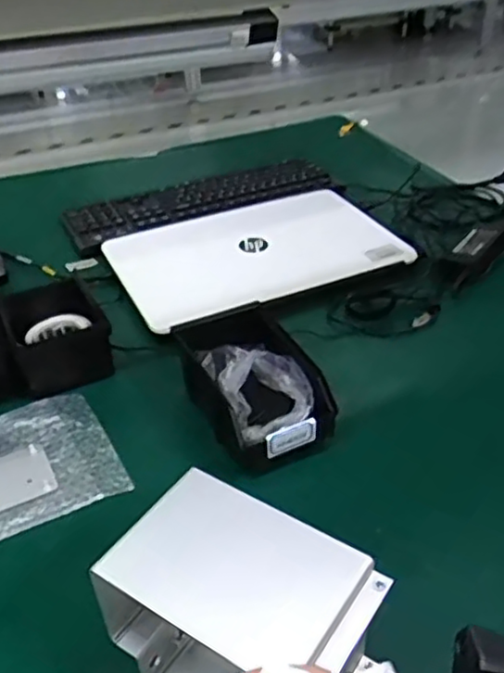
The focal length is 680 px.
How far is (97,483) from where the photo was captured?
2.101 ft

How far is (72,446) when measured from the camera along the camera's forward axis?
68.3cm

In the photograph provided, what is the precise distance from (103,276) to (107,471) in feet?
1.121

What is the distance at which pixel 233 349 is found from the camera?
72.4 cm

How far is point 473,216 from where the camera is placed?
107.2 cm

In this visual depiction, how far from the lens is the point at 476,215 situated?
1.073 meters

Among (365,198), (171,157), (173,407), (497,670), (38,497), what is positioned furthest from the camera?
(171,157)

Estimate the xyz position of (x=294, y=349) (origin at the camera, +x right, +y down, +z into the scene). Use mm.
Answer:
(42, 13, 684)

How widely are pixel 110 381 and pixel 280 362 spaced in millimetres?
203

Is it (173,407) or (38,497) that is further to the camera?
(173,407)

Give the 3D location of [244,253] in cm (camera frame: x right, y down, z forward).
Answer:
(-1.1, -11.6, 95.9)

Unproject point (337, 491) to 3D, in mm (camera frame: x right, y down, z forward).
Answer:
(85, 153, 667)

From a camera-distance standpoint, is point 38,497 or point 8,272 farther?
point 8,272

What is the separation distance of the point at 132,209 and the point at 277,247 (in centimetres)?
25.1

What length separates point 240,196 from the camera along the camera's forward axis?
1.077m

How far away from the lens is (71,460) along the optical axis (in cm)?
66.7

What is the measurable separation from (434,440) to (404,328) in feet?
0.609

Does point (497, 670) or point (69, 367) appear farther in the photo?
point (69, 367)

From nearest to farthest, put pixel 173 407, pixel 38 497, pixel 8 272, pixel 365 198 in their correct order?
pixel 38 497 → pixel 173 407 → pixel 8 272 → pixel 365 198

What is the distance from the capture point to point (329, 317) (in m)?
0.848

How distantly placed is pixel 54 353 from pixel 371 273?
429 millimetres

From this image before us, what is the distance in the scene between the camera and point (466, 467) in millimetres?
714

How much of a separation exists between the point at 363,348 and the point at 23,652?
0.489 metres
